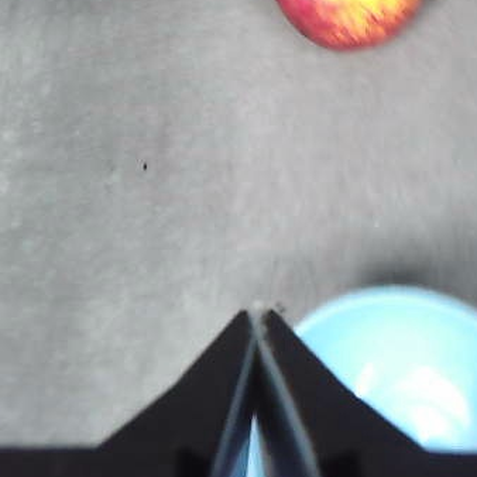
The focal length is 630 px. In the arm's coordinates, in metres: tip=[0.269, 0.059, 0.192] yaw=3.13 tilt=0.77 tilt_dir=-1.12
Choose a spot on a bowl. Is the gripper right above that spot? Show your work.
Bowl: pixel (433, 377)
Spot straight below the gripper: (406, 367)
Offset right in the picture: about 0.010 m
Offset up in the picture: about -0.004 m
Picture right, in the arm's axes = (cos(yaw), sin(yaw)) = (cos(3.13), sin(3.13)) = (-1.000, 0.012)
Picture up, in the arm's axes = (-sin(yaw), cos(yaw)) = (-0.012, -1.000)
Move = offset right * picture right + offset up * picture up = 0.010 * (-1.000, 0.012) + (-0.004) * (-0.012, -1.000) = (-0.010, 0.004) m
New position = tip + move = (0.269, 0.059) + (-0.010, 0.004) = (0.259, 0.063) m
Length of the move = sqrt((-0.010)^2 + 0.004^2) = 0.011 m
Lined up (within 0.02 m)? 0.011 < 0.02, so yes
